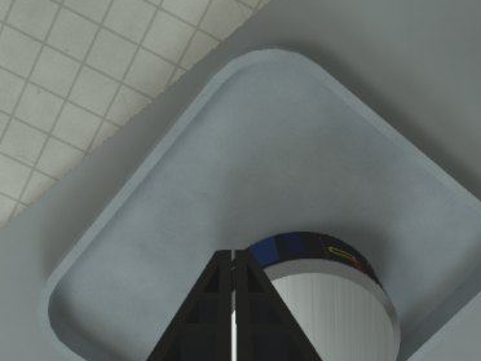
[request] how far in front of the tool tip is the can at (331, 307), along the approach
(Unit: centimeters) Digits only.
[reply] 10.1
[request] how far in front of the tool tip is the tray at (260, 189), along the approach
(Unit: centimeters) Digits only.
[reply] 13.5
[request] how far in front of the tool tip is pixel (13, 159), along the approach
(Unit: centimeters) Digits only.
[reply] 13.6
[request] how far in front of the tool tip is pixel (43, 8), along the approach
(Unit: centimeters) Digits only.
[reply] 13.6
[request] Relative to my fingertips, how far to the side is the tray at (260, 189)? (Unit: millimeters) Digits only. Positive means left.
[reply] -14
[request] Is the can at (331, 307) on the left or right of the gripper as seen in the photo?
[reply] right
